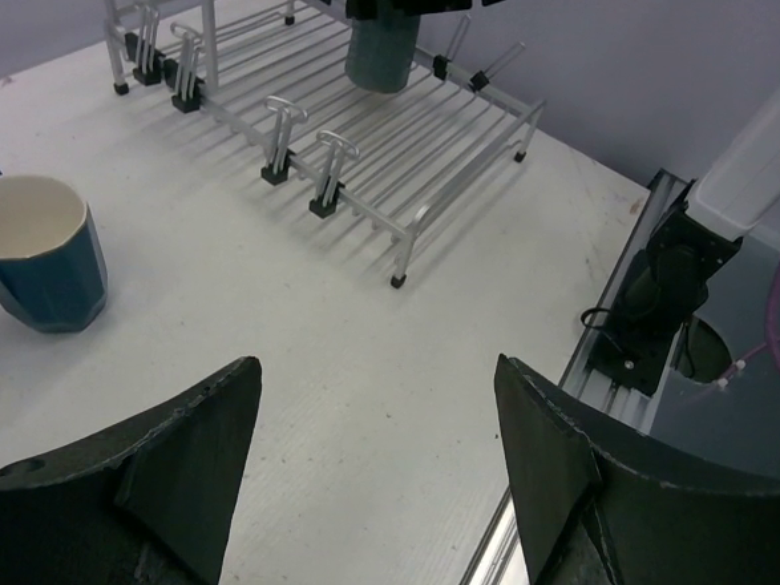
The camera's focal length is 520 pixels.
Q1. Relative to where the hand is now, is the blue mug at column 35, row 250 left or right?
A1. Left

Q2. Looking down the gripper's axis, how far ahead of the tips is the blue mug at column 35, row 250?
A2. 17.4 cm

